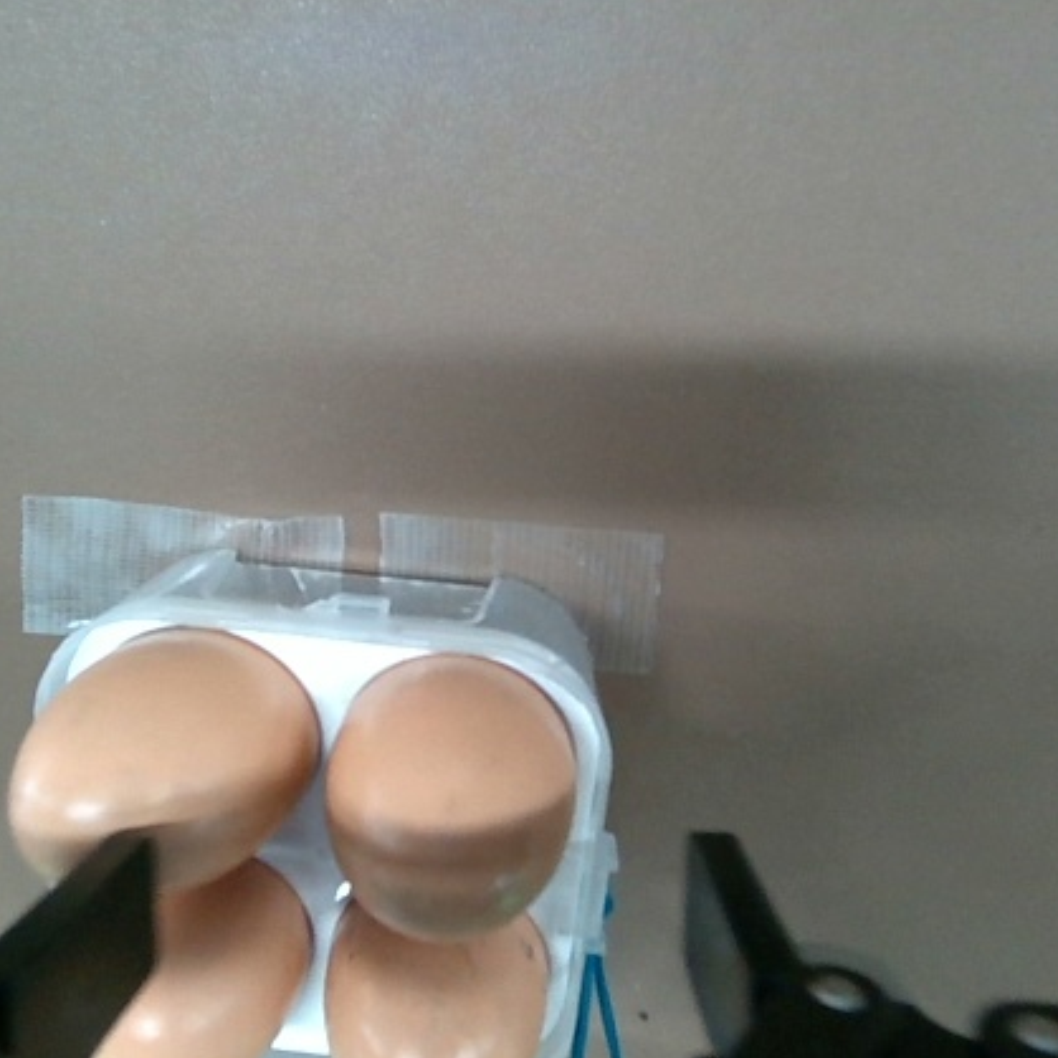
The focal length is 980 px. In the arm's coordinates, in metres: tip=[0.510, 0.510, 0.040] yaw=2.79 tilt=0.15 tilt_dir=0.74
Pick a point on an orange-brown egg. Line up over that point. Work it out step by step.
Orange-brown egg: pixel (429, 1018)
Spot straight below the gripper: (425, 859)
Gap right in the picture ≈ 0.001 m
Gap up in the picture ≈ -0.025 m
Picture right, in the arm's axes = (cos(yaw), sin(yaw)) = (cos(2.79), sin(2.79)) = (-0.939, 0.344)
Picture up, in the arm's axes = (-sin(yaw), cos(yaw)) = (-0.344, -0.939)
Move = gap right · picture right + gap up · picture up = 0.001 · (-0.939, 0.344) + (-0.025) · (-0.344, -0.939) = (0.008, 0.024) m
New position = tip + move = (0.510, 0.510) + (0.008, 0.024) = (0.518, 0.534) m
Length of the move = √(0.008² + 0.024²) = 0.025 m
Lined up before moving (within 0.02 m)? 0.025 ≥ 0.02, so no
